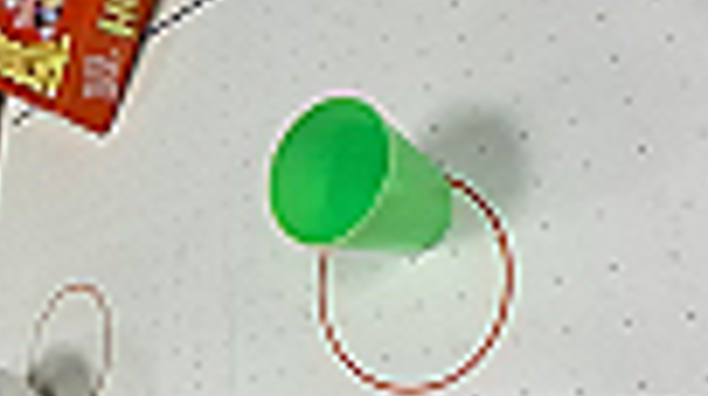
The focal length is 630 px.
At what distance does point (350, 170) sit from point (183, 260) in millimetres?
187

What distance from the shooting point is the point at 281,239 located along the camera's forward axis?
1.371ft

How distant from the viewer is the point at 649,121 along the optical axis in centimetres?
29.0

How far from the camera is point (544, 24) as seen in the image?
33.4cm

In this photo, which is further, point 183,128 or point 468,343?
point 183,128

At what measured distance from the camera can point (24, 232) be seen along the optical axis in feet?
2.10

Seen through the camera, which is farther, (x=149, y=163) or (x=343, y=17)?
(x=149, y=163)

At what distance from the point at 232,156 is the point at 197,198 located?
4.5 cm

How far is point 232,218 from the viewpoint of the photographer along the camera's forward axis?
452 mm

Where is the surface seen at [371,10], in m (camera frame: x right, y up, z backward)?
(0.012, 0.126, -0.416)

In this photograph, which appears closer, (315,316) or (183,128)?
(315,316)

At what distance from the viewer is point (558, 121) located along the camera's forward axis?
31.7cm

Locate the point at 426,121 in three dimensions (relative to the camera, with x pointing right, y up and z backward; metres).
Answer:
(0.042, 0.045, -0.366)

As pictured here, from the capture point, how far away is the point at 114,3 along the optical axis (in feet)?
1.82

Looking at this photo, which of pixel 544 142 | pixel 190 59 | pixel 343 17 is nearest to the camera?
pixel 544 142

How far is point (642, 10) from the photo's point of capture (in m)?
0.30

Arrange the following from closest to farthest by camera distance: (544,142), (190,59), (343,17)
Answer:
1. (544,142)
2. (343,17)
3. (190,59)

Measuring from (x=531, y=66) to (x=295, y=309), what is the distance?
0.663ft

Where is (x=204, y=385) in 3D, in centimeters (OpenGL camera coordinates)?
(-10.1, -12.7, -43.0)

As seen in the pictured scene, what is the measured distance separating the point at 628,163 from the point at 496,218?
0.225 ft

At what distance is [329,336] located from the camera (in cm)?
37.6

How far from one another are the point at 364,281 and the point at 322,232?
0.168 ft
